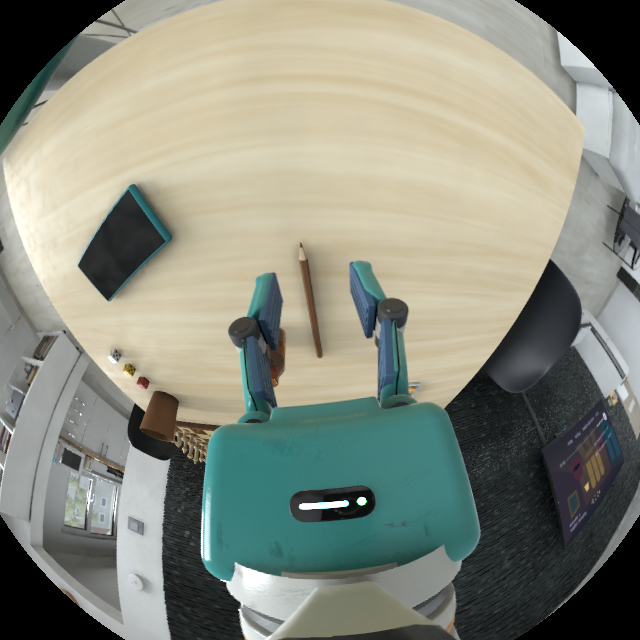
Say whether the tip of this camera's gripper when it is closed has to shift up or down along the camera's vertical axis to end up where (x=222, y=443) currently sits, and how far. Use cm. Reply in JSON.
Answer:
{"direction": "down", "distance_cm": 4.9}

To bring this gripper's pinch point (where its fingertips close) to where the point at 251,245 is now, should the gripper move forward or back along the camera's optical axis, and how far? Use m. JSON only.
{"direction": "forward", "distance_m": 0.051}

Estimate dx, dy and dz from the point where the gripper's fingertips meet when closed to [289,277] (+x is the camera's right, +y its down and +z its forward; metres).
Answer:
(-0.027, -0.025, 0.078)

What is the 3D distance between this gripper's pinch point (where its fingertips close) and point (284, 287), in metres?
0.09

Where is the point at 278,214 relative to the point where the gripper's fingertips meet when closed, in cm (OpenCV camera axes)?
(-3.1, -7.1, 3.4)

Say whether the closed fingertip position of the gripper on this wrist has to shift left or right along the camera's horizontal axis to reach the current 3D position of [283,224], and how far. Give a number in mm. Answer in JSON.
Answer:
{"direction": "left", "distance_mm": 28}

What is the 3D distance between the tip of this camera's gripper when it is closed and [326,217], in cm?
8.0

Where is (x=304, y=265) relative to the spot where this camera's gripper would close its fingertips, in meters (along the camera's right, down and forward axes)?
(-0.011, -0.033, 0.062)

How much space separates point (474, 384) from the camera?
1.30 m

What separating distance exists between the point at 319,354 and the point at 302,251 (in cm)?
14.2

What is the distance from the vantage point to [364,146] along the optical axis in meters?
0.13

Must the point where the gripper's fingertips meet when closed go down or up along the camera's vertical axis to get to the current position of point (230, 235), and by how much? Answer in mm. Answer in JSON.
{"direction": "up", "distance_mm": 58}

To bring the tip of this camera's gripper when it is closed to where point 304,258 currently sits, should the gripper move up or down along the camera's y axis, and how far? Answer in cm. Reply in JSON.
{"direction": "up", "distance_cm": 3.8}

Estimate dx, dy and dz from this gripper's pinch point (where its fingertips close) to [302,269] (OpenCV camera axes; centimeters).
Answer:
(-1.3, -3.0, 6.4)

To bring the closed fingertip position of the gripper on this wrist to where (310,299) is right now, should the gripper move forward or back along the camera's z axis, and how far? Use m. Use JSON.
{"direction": "forward", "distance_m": 0.088}

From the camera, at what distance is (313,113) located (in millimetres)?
114

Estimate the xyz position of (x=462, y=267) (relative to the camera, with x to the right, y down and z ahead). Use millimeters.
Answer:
(161, -59, 215)

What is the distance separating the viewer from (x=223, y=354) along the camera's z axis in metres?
0.28
